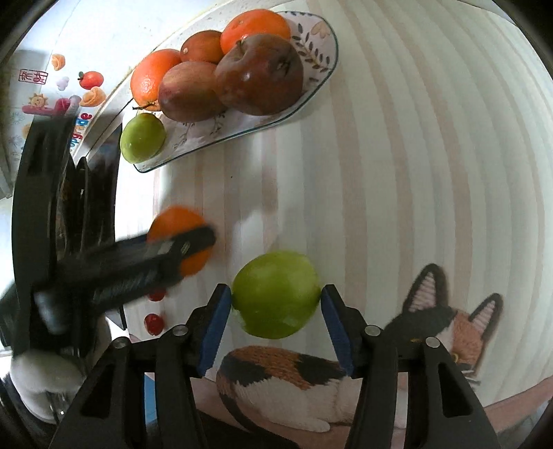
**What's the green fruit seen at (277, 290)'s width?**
That'd be about 4.9 centimeters.

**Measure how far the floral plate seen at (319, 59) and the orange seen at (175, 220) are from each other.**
17.4 centimeters or so.

